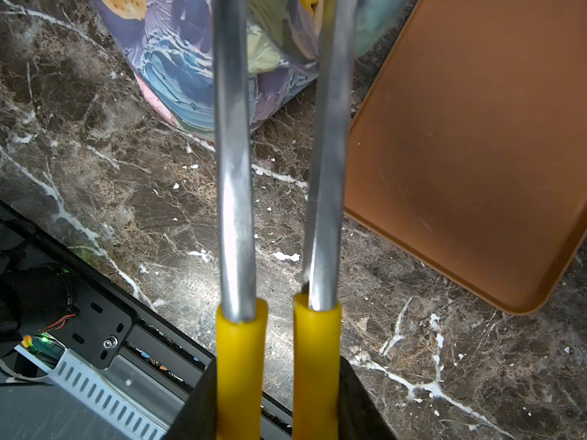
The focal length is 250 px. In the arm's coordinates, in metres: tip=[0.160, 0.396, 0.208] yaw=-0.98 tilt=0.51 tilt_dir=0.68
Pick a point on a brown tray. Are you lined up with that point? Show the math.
Brown tray: pixel (492, 131)
Where the gripper would land: (276, 366)
Error right in the picture ~ 0.229 m
Error up in the picture ~ 0.156 m
Picture right, in the arm's axes = (cos(yaw), sin(yaw)) = (cos(-0.98), sin(-0.98)) = (0.557, -0.830)
Picture up, in the arm's axes = (-sin(yaw), cos(yaw)) = (0.830, 0.557)
Move = error right * picture right + error up * picture up = 0.229 * (0.557, -0.830) + 0.156 * (0.830, 0.557) = (0.257, -0.103) m
Target = tip + move = (0.160, 0.396) + (0.257, -0.103) = (0.417, 0.293) m
Length of the move = sqrt(0.257**2 + (-0.103)**2) = 0.277 m
Lined up (within 0.02 m)? 0.277 >= 0.02, so no
